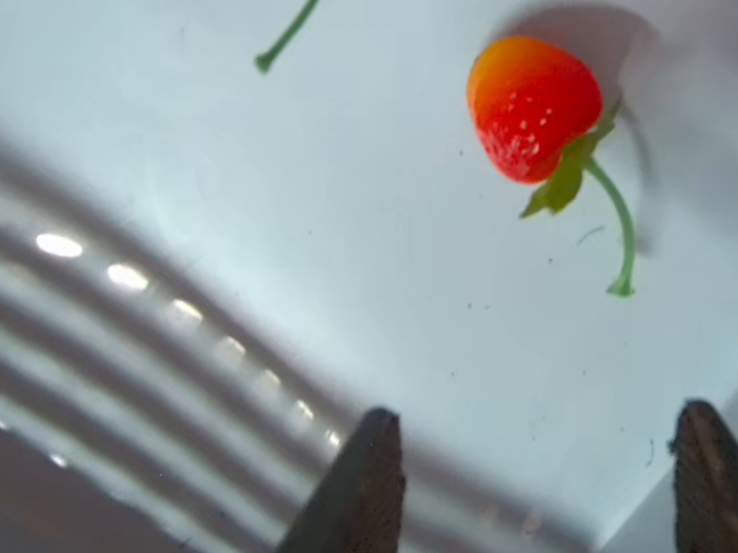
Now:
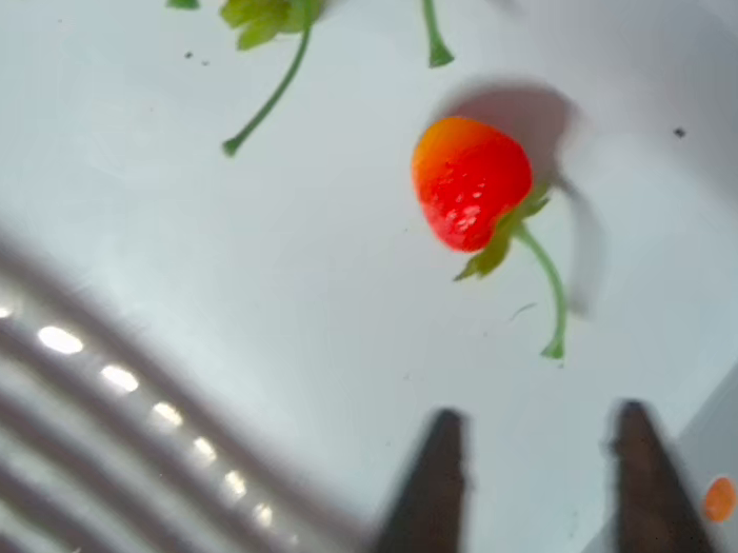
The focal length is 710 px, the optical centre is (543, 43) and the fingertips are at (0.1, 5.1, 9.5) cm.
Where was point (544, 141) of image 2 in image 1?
[611, 61]
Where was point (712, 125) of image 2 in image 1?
out of view
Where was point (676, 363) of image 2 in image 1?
out of view
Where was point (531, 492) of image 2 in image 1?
[604, 422]
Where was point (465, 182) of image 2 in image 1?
[529, 108]
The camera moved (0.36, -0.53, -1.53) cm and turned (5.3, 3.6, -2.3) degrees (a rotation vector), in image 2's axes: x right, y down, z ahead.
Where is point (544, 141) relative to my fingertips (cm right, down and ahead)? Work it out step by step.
In image 1: (611, 61)
Lens distortion: small, but non-square pixels can throw off triangulation
Estimated depth ≈ 15.5 cm
Right of the camera = (x - centre x) × depth / focal length = (544 - 543) × 15.5 / 710 = 0.0 cm
Down from the camera = (y - centre y) × depth / focal length = (141 - 43) × 15.5 / 710 = 2.1 cm
Offset = (right, down, depth) - fingertips = (0.0, 2.1, 15.5) - (0.1, 5.1, 9.5) = (-0.1, -3.0, 6.0) cm
Between the fingers? no
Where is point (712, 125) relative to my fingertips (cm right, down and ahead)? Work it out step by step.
In image 1: out of view, so can't triangulate
Estimated depth ≈ 16.0 cm
Right of the camera = (x - centre x) × depth / focal length = (712 - 543) × 16.0 / 710 = 3.8 cm
Down from the camera = (y - centre y) × depth / focal length = (125 - 43) × 16.0 / 710 = 1.8 cm
Offset = (right, down, depth) - fingertips = (3.8, 1.8, 16.0) - (0.1, 5.1, 9.5) = (3.7, -3.3, 6.5) cm
Between the fingers? no
